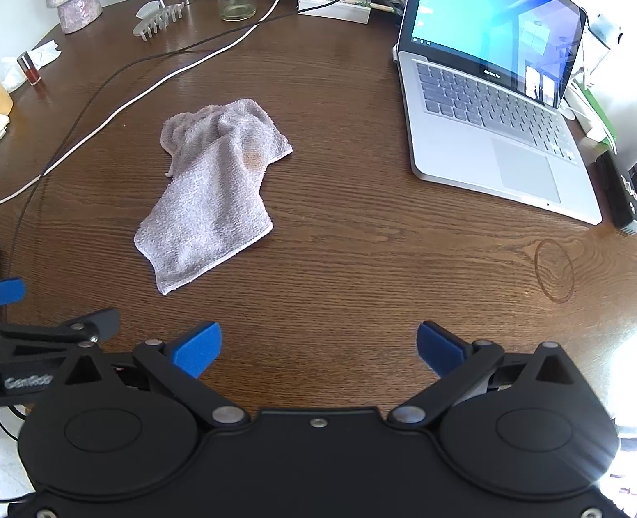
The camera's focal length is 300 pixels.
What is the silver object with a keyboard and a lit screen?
A laptop
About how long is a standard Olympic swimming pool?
50 metres
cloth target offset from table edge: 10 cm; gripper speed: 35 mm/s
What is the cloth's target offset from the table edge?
The cloth's target offset from the table edge is 10 cm.
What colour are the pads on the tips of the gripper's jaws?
The pads on the gripper's jaws are blue.
When you look at this photo, can you tell me which of the two, the laptop @ [493, 116] or point [230, 382], is positioned farther away from the camera that took it?
Farther: the laptop @ [493, 116]
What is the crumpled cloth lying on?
The wooden table
